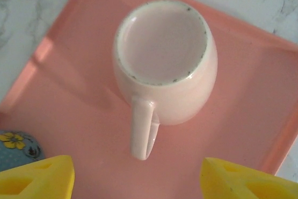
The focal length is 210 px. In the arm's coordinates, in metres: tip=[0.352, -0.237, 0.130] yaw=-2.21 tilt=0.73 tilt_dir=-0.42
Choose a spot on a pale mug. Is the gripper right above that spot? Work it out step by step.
Pale mug: at (163, 60)
Going straight down, the gripper lands at: (160, 154)
Gap right in the image: about 0.012 m
Gap up in the image: about 0.055 m
Image right, in the arm's axes = (cos(yaw), sin(yaw)) = (cos(-2.21), sin(-2.21)) = (-0.597, -0.803)
Image up, in the arm's axes = (-sin(yaw), cos(yaw)) = (0.803, -0.597)
Move = gap right * image right + gap up * image up = 0.012 * (-0.597, -0.803) + 0.055 * (0.803, -0.597) = (0.037, -0.042) m
Goal = tip + move = (0.352, -0.237) + (0.037, -0.042) = (0.389, -0.279) m
Length of the move = sqrt(0.037^2 + (-0.042)^2) = 0.056 m
Lined up (within 0.02 m)? 0.056 >= 0.02, so no
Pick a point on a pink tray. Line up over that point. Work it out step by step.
Pink tray: at (243, 104)
Going straight down, the gripper lands at: (160, 154)
Gap right in the image: about 0.079 m
Gap up in the image: about 0.048 m
Image right, in the arm's axes = (cos(yaw), sin(yaw)) = (cos(-2.21), sin(-2.21)) = (-0.597, -0.803)
Image up, in the arm's axes = (-sin(yaw), cos(yaw)) = (0.803, -0.597)
Move = gap right * image right + gap up * image up = 0.079 * (-0.597, -0.803) + 0.048 * (0.803, -0.597) = (-0.009, -0.092) m
Goal = tip + move = (0.352, -0.237) + (-0.009, -0.092) = (0.343, -0.329) m
Length of the move = sqrt((-0.009)^2 + (-0.092)^2) = 0.092 m
Lined up already (within 0.02 m)? 0.092 >= 0.02, so no
